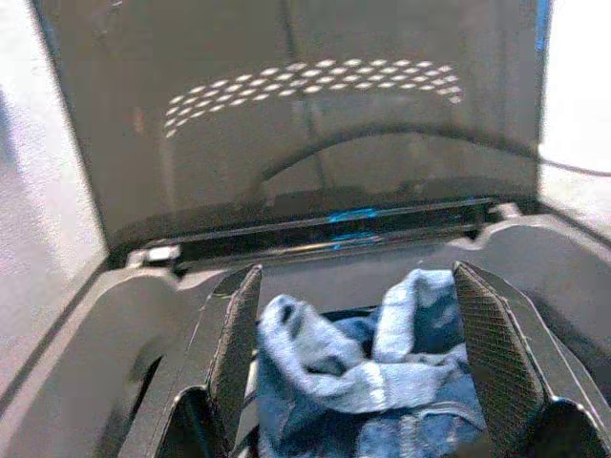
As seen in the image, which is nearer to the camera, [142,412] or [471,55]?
[142,412]

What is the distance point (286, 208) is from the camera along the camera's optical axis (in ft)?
1.328

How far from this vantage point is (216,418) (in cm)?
7.1

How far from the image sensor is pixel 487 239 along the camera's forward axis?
37.9 cm

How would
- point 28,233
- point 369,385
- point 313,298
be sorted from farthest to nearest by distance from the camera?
1. point 28,233
2. point 313,298
3. point 369,385

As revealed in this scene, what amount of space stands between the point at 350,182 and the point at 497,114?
0.513 feet

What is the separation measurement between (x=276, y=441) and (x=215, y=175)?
27.4cm

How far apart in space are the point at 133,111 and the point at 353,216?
22.9 centimetres

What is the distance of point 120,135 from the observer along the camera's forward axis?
359 mm

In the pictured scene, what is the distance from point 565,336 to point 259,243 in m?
0.294

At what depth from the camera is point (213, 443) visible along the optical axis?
0.075 m

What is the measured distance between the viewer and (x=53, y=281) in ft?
1.796

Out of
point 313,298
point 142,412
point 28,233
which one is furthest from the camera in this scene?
point 28,233

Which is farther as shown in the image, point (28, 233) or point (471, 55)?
point (28, 233)

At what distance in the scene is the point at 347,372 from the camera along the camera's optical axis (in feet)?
1.127

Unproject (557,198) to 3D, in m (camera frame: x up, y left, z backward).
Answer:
(0.029, -0.255, -0.395)

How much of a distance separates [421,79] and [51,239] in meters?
0.536

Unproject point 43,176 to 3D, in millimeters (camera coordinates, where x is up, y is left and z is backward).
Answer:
(68, 357, -519)

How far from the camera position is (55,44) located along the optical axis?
33.2 centimetres

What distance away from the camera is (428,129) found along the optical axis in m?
0.382

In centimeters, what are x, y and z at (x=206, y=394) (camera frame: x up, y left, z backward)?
(-2.9, 1.8, -6.7)

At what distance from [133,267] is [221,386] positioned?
0.336 m

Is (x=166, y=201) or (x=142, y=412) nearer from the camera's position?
(x=142, y=412)
